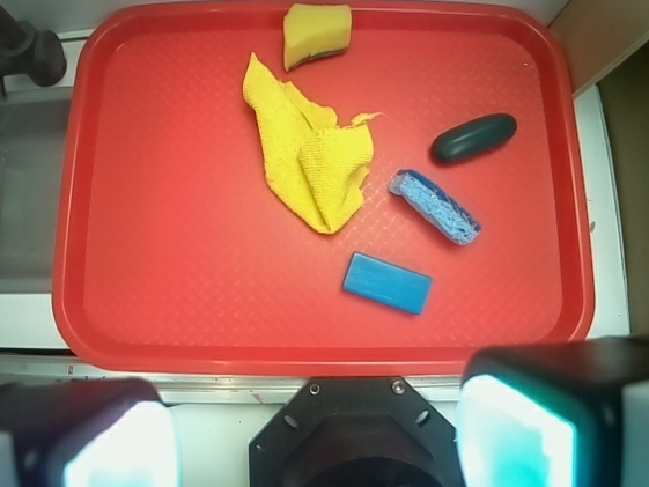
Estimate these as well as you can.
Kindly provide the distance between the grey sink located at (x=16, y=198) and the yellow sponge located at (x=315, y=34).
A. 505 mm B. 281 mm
B
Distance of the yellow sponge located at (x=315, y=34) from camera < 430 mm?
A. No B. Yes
B
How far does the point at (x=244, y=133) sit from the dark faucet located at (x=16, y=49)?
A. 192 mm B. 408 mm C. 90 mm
A
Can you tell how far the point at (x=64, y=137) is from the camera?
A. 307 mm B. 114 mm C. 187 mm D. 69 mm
A
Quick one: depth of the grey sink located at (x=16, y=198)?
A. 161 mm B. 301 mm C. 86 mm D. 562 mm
B
